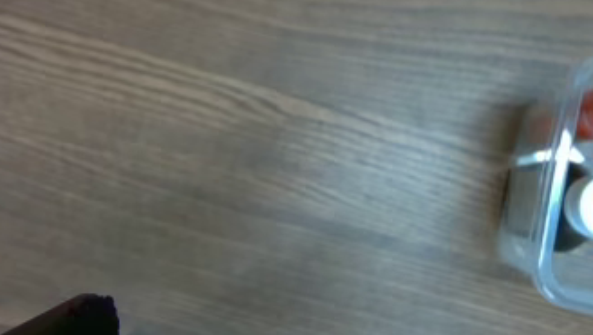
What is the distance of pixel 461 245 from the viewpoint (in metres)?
0.373

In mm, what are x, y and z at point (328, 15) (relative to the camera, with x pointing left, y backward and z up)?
(-21, -381, 100)

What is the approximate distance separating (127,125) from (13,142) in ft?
0.215

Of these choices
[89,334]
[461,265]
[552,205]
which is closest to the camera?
[89,334]

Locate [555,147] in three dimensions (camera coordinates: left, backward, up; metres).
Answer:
(-0.132, -0.283, 0.010)

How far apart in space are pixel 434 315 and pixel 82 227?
0.221m

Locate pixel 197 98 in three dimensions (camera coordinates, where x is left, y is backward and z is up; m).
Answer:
(0.060, -0.380, 0.044)

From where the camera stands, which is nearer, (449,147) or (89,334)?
(89,334)

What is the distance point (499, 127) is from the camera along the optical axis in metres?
0.376

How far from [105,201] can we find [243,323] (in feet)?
0.362

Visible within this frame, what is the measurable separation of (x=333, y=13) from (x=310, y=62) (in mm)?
36

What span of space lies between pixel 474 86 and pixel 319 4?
11.6 centimetres

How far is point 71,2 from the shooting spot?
0.384 m

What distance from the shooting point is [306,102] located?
0.379 meters

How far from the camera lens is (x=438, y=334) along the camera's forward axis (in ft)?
1.218

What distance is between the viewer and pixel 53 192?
0.379 meters

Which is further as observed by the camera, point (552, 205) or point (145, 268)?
point (145, 268)

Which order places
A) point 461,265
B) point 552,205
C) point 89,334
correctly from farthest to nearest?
point 461,265
point 552,205
point 89,334

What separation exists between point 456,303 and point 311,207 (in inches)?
4.37

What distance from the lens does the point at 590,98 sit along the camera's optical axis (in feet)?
0.895

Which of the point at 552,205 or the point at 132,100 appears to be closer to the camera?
the point at 552,205

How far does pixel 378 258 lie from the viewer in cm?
37.4

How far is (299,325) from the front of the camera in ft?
1.224
